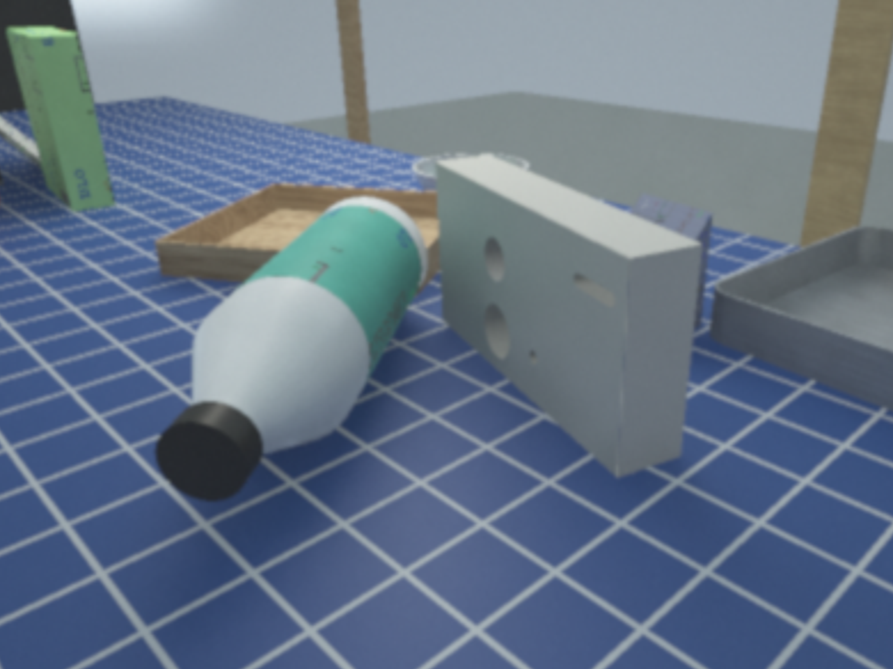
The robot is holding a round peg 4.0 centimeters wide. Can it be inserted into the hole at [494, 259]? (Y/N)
N
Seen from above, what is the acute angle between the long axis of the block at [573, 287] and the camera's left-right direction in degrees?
67
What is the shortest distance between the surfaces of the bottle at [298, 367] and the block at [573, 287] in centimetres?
0.9
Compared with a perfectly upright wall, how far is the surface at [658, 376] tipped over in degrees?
0
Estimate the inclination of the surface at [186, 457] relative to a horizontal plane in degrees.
90
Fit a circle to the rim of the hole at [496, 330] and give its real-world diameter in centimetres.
2.6
